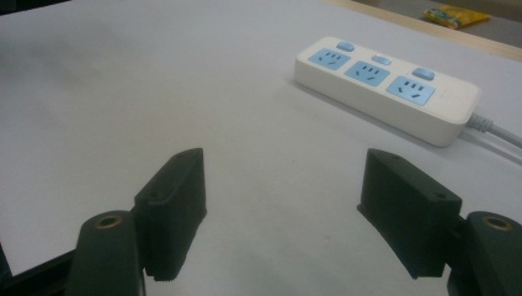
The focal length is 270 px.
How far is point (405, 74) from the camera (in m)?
0.257
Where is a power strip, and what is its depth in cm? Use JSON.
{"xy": [417, 99], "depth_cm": 23.0}
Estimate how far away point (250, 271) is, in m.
0.166
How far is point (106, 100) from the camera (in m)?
0.283
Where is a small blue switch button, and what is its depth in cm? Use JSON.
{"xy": [422, 73], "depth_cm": 25.2}
